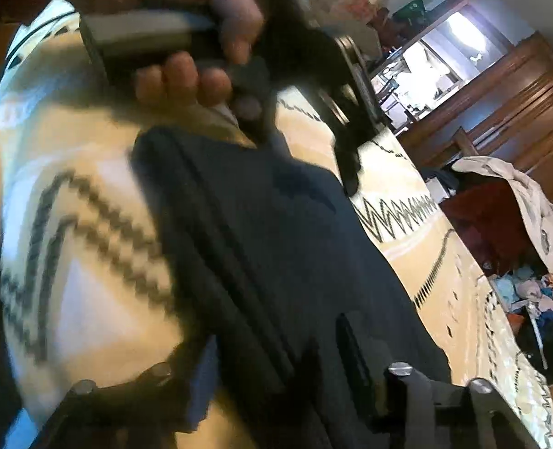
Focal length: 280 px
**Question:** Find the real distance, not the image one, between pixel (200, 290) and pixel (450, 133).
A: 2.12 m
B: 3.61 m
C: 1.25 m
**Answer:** A

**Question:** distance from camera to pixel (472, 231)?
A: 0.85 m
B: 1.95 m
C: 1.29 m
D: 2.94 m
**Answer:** C

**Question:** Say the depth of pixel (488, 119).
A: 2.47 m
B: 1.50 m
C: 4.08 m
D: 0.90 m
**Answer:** B

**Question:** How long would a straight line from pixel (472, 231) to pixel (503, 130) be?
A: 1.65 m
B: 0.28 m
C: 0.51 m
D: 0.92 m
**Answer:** D

